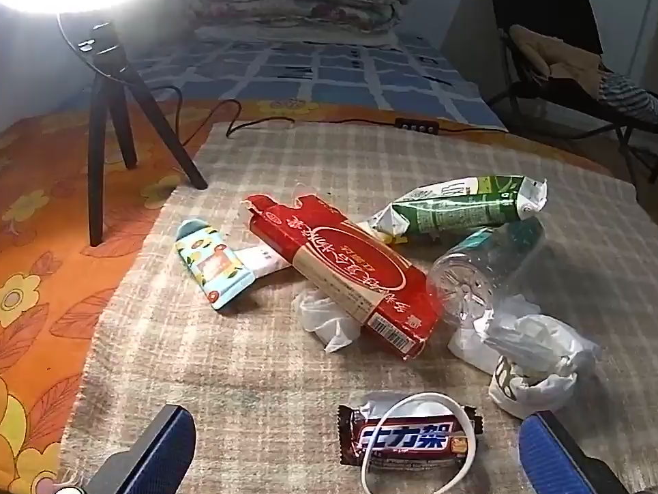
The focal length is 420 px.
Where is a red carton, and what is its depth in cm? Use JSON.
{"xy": [371, 282], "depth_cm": 27.6}
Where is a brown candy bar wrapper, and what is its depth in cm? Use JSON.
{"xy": [410, 442], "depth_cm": 22.8}
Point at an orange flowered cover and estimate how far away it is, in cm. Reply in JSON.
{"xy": [1, 239], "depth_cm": 34.6}
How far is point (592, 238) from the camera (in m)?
0.451
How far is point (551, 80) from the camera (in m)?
0.974
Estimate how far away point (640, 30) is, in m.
1.460
